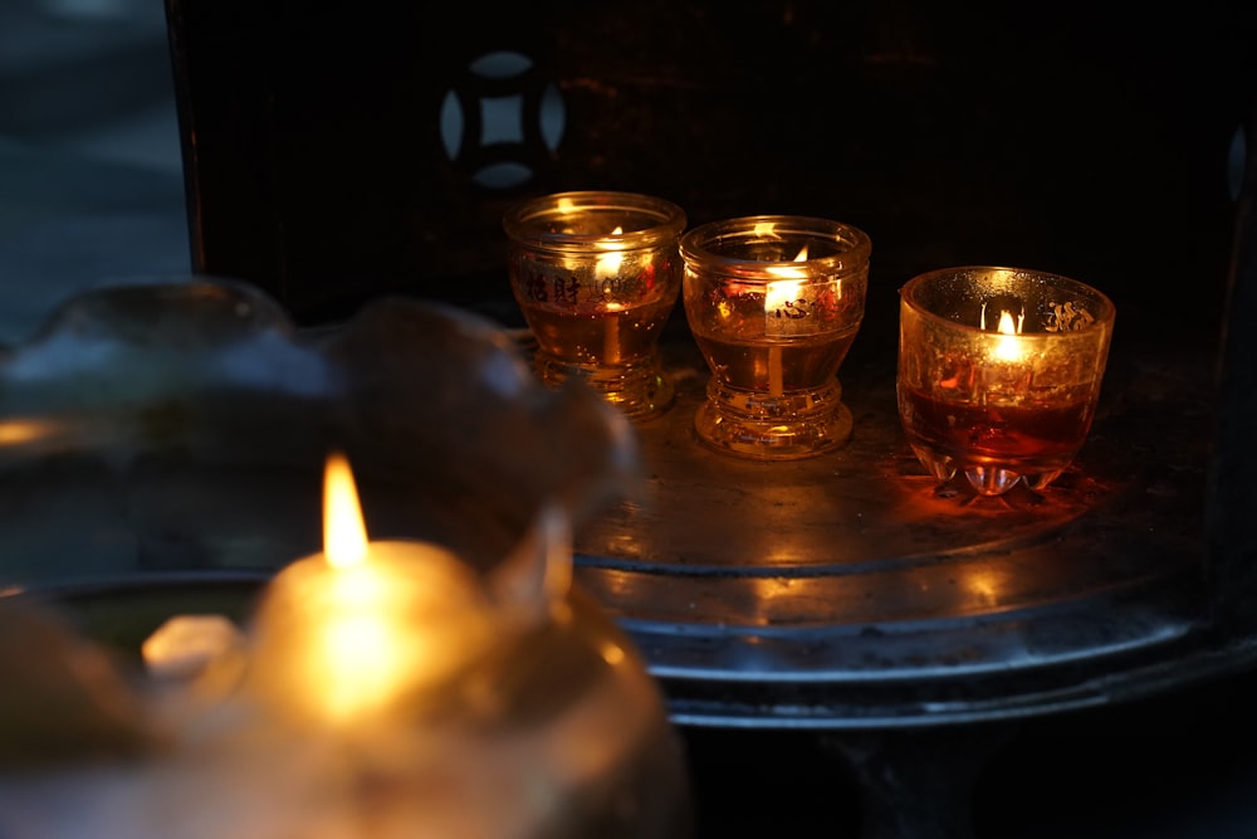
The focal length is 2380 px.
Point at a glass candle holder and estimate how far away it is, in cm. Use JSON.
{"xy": [773, 331], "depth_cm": 72.8}
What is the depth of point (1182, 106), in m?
0.844
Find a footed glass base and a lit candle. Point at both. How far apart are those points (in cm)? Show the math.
Footed glass base: at (773, 423), depth: about 74.2 cm
Lit candle: at (365, 623), depth: about 46.3 cm
Gap across the image: about 10.4 cm
Depth gap = 74.2 - 46.3 = 27.9 cm
Straight-line distance = sqrt(gap across the image^2 + depth gap^2) = sqrt(10.4^2 + 27.9^2) = 29.8 cm
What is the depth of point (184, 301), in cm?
52.0
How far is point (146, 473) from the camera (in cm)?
52.3
